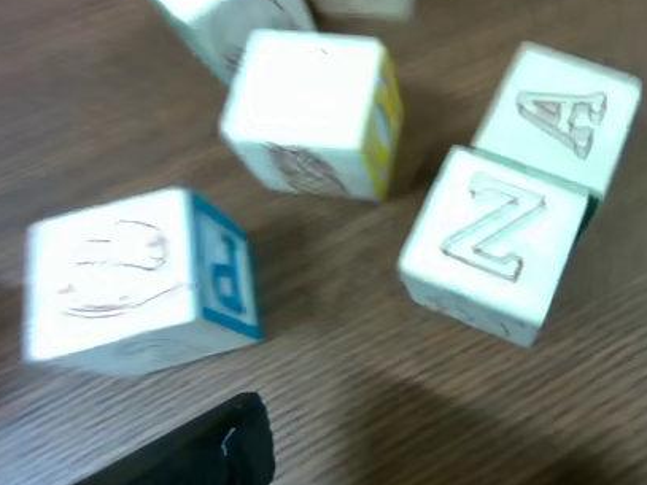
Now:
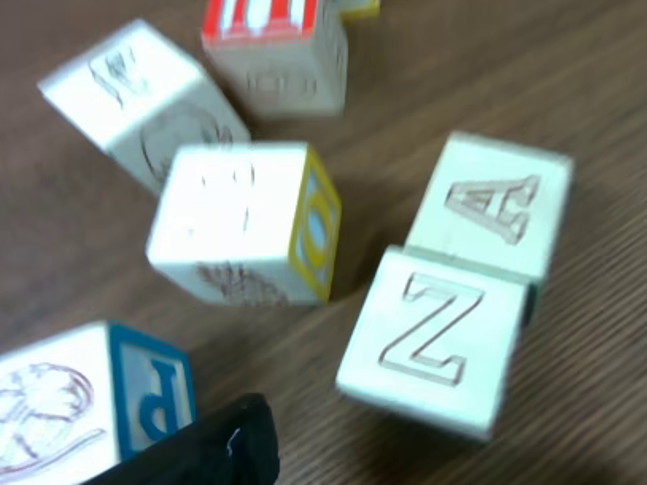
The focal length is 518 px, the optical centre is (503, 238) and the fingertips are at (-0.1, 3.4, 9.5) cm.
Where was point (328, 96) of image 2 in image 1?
[398, 0]
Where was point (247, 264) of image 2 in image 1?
[314, 152]
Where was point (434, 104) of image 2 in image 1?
[498, 20]
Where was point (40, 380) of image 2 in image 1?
[128, 234]
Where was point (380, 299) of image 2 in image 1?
[445, 192]
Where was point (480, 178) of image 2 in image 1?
[548, 90]
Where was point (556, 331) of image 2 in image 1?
[603, 253]
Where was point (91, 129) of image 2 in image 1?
[171, 2]
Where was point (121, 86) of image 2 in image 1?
out of view
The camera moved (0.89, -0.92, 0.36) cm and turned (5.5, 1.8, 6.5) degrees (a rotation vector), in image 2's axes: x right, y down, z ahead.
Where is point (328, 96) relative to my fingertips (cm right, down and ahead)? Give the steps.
Match in image 1: (398, 0)
Lens distortion: small
Corrected for the turn = (398, 0) rotated by (-5.5, -1.8, -6.5) degrees = (362, 70)
Disparity in x = 362 - 328 = 34 px
Pixels from centre = 362 - 503 = -141 px
Depth = (focal length · move right - pixels from centre · move ahead) / disparity = (518 · 0.89 - (-141) · 0.36) / 34 = (461.02 - (-50.76)) / 34 = 511.78 / 34 = 15.1 cm
Right of the camera = (x - centre x) · depth / focal length = (328 - 503) · 15.1 / 518 = -5.1 cm
Down from the camera = (y - centre y) · depth / focal length = (96 - 238) · 15.1 / 518 = -4.1 cm
Offset = (right, down, depth) - fingertips = (-5.1, -4.1, 15.1) - (-0.1, 3.4, 9.5) = (-5.0, -7.5, 5.6) cm
Would closing now pinch that exact spot? no
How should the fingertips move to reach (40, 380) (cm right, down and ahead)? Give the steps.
Match in image 1: (128, 234)
Lens distortion: small
Corrected for the turn = (128, 234) rotated by (-5.5, -1.8, -6.5) degrees = (104, 329)
Disparity in x = 104 - 40 = 64 px
Pixels from centre = 104 - 503 = -399 px
Depth = (focal length · move right - pixels from centre · move ahead) / disparity = (518 · 0.89 - (-399) · 0.36) / 64 = (461.02 - (-143.64)) / 64 = 604.66 / 64 = 9.4 cm
Right of the camera ≈ -8.6 cm
Down from the camera ≈ 2.6 cm
Offset = (right, down, depth) - fingertips = (-8.6, 2.6, 9.4) - (-0.1, 3.4, 9.5) = (-8.5, -0.8, -0.1) cm
Would closing now pinch that exact spot? no
